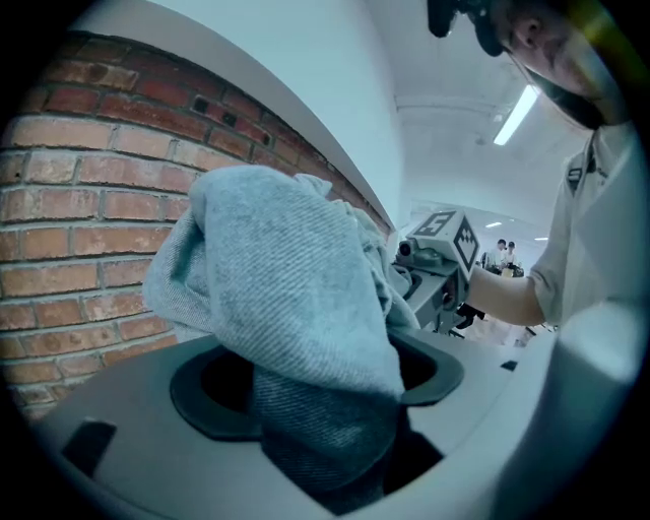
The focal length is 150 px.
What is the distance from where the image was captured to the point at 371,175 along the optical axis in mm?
742

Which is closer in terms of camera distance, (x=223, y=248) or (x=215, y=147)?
(x=223, y=248)

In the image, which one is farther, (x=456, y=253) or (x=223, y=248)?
(x=456, y=253)

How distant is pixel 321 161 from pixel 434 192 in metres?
2.908

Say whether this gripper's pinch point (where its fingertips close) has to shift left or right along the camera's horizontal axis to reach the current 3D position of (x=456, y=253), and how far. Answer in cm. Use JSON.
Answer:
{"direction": "right", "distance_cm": 14.1}

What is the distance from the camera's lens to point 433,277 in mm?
147

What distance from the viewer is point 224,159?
278 millimetres

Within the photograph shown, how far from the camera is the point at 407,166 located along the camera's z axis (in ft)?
7.891

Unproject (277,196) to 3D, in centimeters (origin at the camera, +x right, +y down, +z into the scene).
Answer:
(-2.3, -3.2, 7.6)

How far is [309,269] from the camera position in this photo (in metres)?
0.072

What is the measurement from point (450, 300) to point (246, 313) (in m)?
0.208

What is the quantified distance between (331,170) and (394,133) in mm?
1197

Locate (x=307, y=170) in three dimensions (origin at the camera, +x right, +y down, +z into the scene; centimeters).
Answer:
(-5.6, -31.8, 51.8)

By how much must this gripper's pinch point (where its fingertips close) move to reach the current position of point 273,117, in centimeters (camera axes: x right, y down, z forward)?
(-14.7, -45.2, 22.7)

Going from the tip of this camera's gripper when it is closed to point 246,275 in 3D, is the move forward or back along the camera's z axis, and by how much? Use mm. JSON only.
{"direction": "back", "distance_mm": 45}

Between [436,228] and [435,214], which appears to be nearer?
[436,228]

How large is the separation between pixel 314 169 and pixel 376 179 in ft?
1.550

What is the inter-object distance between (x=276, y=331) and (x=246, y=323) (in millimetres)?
15

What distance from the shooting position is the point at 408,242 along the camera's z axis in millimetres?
197

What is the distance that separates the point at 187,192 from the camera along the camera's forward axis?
9.14 inches

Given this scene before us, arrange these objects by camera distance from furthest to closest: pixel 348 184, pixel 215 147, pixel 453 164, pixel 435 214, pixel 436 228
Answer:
pixel 453 164, pixel 348 184, pixel 215 147, pixel 435 214, pixel 436 228

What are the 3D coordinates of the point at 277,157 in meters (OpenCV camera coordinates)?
(-0.133, -0.293, 0.399)

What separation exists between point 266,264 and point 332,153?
22.16 inches

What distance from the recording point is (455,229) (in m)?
0.144

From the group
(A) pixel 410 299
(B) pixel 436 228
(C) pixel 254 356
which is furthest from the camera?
(B) pixel 436 228

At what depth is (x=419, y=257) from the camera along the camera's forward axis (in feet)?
0.588

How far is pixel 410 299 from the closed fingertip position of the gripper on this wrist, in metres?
0.084
